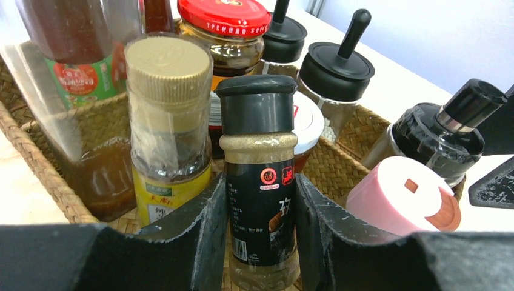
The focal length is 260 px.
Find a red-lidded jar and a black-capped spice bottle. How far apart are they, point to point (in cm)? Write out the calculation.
Red-lidded jar: pixel (227, 23), depth ≈ 16.5 cm
Black-capped spice bottle: pixel (259, 139), depth ≈ 11.0 cm
Offset across the image ≈ 7.7 cm
Depth offset = 16.5 - 11.0 = 5.5 cm
Total distance = √(offset across the image² + depth offset²) = √(7.7² + 5.5²) = 9.5 cm
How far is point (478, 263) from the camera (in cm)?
3.1
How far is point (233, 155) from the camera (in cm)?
11.5
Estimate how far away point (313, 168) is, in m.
0.245
